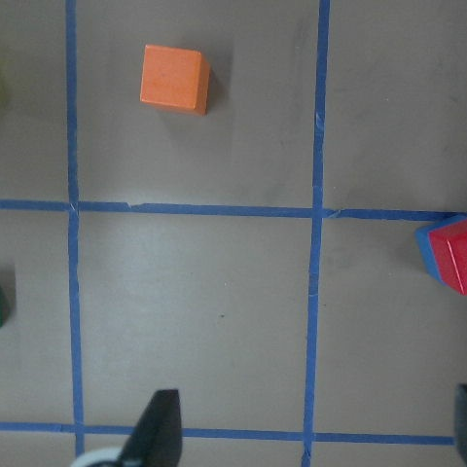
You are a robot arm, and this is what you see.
Only counting the approach direction, the blue block is forward of the fingertip plane by 27.5cm.
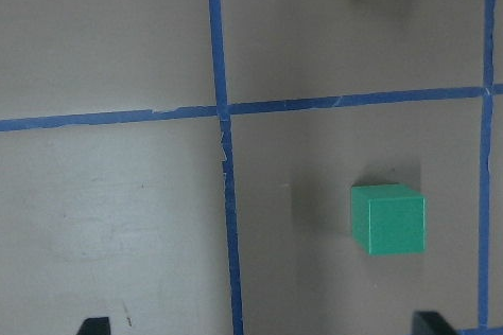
Only counting the approach direction, the green block is forward of the fingertip plane by 24.8cm.
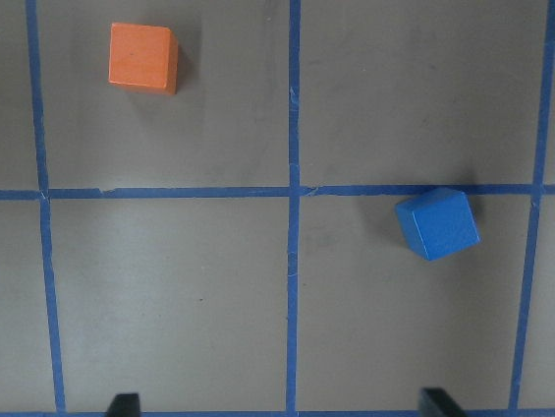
Only counting the approach direction, the blue block is forward of the fingertip plane by 24.3cm.
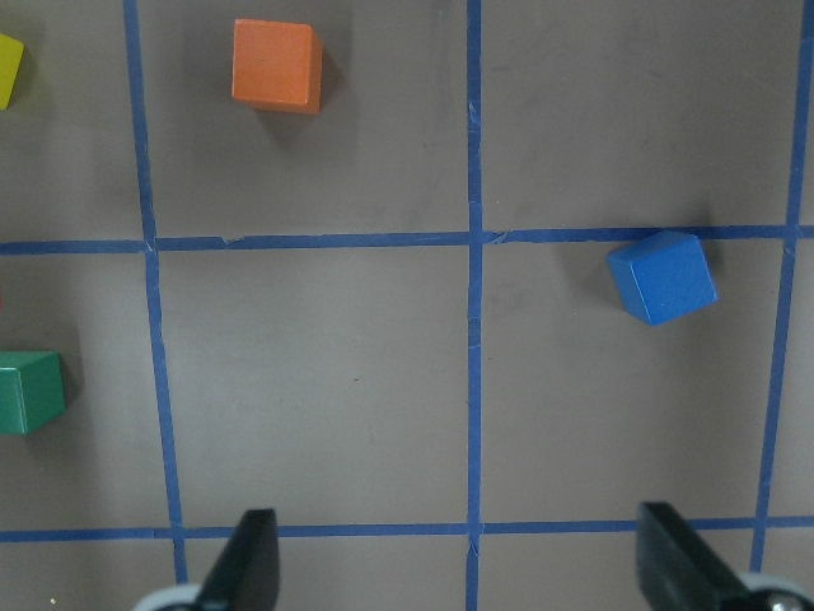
Only counting the approach direction, the green block at pixel (32,397) is forward of the fingertip plane by 26.5cm.
